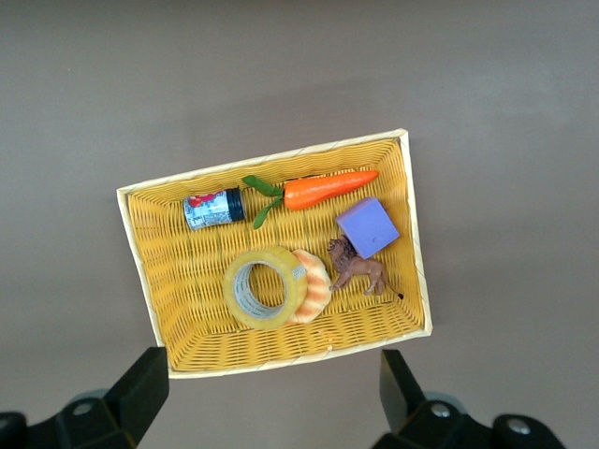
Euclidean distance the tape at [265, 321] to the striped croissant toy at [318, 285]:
9.1 cm
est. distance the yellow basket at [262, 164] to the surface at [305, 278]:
17.1 cm
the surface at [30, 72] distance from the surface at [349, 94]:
45.9 cm
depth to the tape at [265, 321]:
49.8 cm
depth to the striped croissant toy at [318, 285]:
52.6 cm
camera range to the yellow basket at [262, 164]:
47.8 cm
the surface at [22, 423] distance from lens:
11.4 cm
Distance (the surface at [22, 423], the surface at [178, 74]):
50.0 cm
